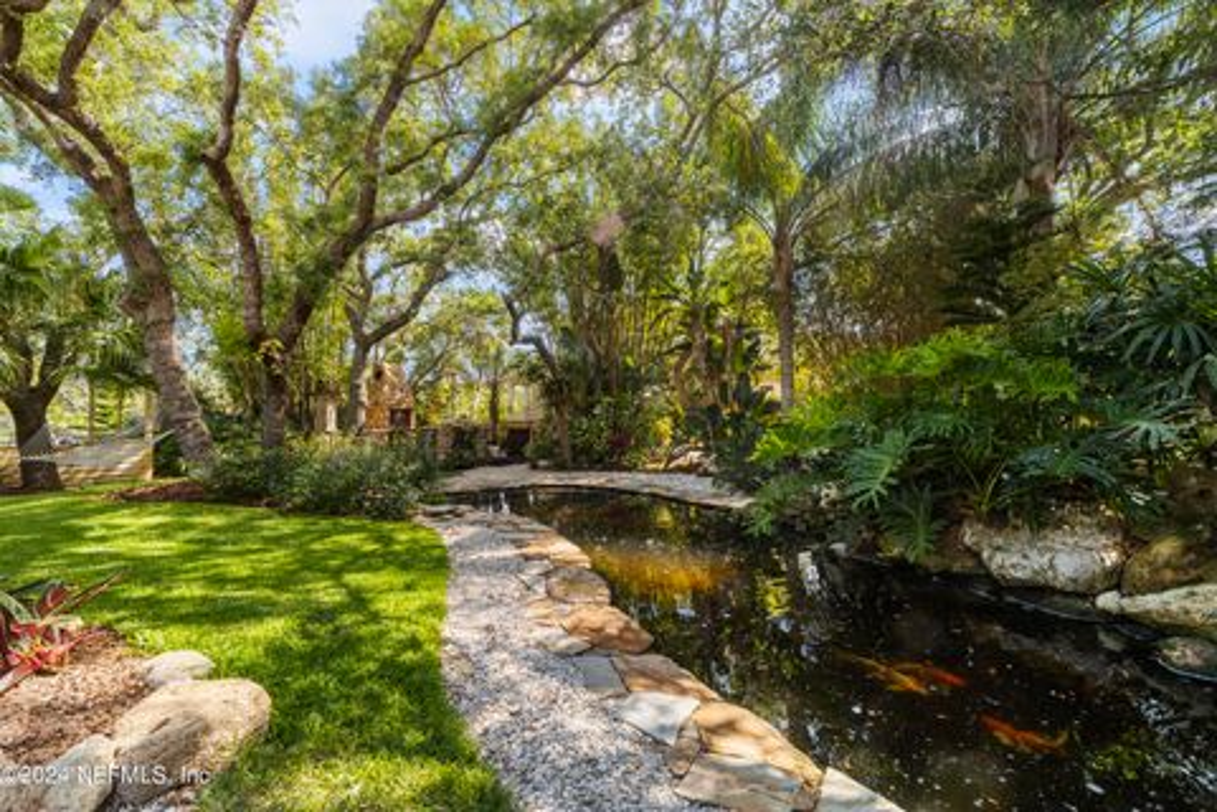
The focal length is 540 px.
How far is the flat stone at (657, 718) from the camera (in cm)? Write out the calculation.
Edges: (616, 702), (679, 734)
Real size ≈ 31.8 cm
Apparent size = √((679 − 616)² + (734 − 702)²) = 71 px
Depth = focal length × real size ÷ apparent size = 540 × 31.8 ÷ 71 = 241.9 cm
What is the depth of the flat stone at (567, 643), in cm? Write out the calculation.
Edges: (535, 631), (590, 649)
Real size ≈ 34.3 cm
Apparent size = √((590 − 535)² + (649 − 631)²) = 58 px
Depth = focal length × real size ÷ apparent size = 540 × 34.3 ÷ 58 = 319.3 cm
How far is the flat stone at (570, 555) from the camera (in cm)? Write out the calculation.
Edges: (548, 554), (590, 559)
Real size ≈ 39.4 cm
Apparent size = √((590 − 548)² + (559 − 554)²) = 42 px
Depth = focal length × real size ÷ apparent size = 540 × 39.4 ÷ 42 = 506.6 cm
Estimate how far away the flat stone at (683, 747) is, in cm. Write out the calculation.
Edges: (698, 731), (669, 769)
Real size ≈ 19.0 cm
Apparent size = √((698 − 669)² + (769 − 731)²) = 48 px
Depth = focal length × real size ÷ apparent size = 540 × 19.0 ÷ 48 = 213.8 cm
